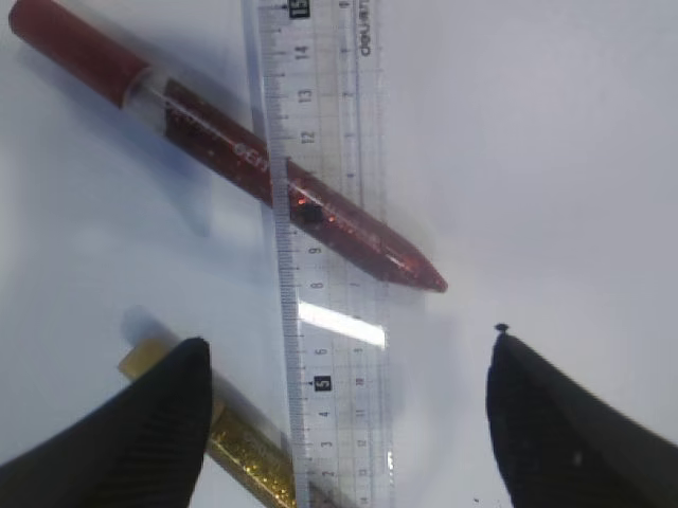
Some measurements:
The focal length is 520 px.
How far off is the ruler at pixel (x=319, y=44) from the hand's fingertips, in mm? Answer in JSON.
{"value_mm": 83}
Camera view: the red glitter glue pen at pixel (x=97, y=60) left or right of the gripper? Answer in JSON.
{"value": "left"}
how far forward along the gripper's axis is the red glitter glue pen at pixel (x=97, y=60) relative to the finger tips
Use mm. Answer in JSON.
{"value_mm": 30}
